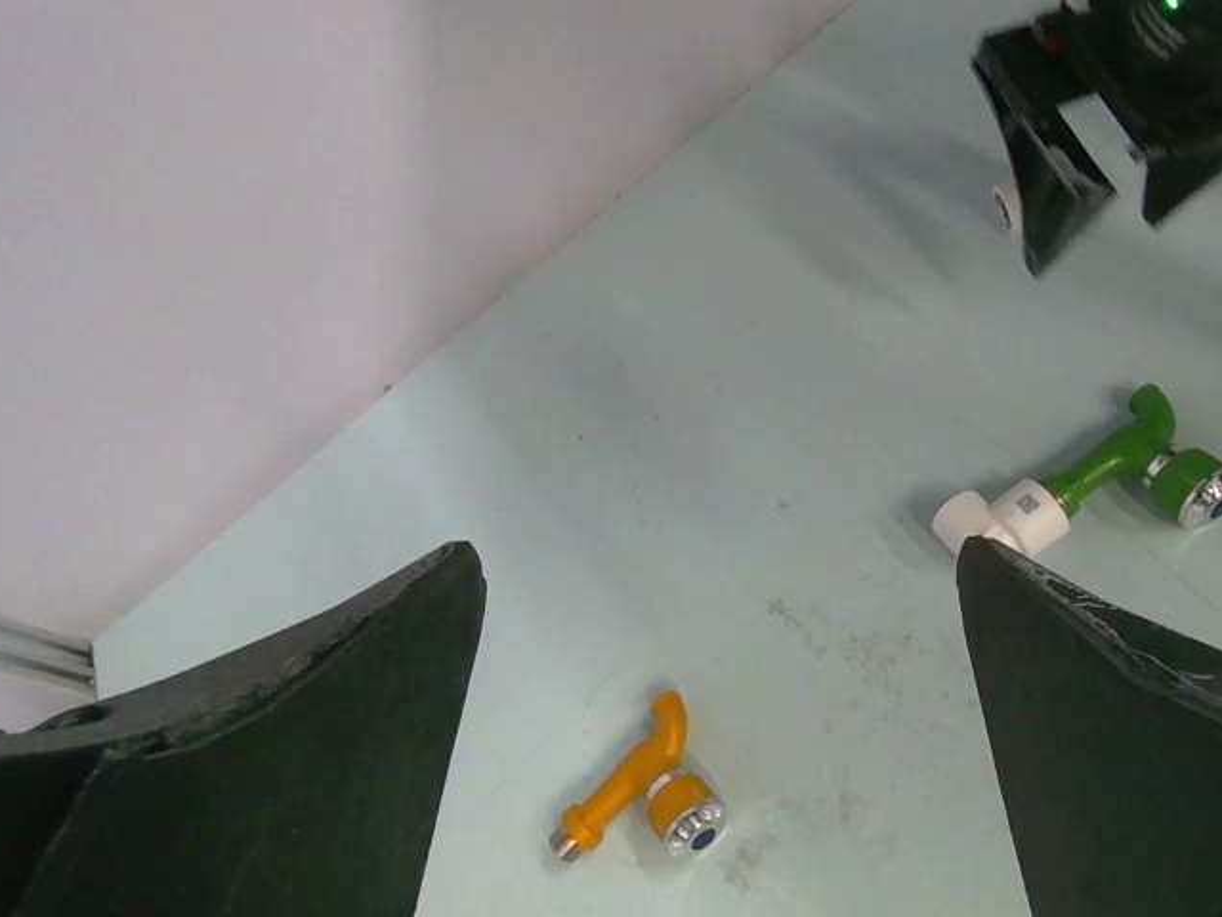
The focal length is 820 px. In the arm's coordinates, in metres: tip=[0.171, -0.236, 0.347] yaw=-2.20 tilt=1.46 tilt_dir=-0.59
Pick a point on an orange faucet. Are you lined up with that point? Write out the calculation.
Orange faucet: at (646, 780)
Going straight down, the gripper lands at: (949, 833)
Error right in the picture ≈ -0.163 m
Error up in the picture ≈ 0.035 m
Picture right, in the arm's axes = (cos(yaw), sin(yaw)) = (cos(-2.20), sin(-2.20)) = (-0.589, -0.808)
Picture up, in the arm's axes = (-sin(yaw), cos(yaw)) = (0.808, -0.589)
Move = error right · picture right + error up · picture up = -0.163 · (-0.589, -0.808) + 0.035 · (0.808, -0.589) = (0.124, 0.111) m
Target = tip + move = (0.171, -0.236) + (0.124, 0.111) = (0.295, -0.125) m
Distance to move = √(0.124² + 0.111²) = 0.166 m
Lined up (within 0.02 m)? 0.166 ≥ 0.02, so no
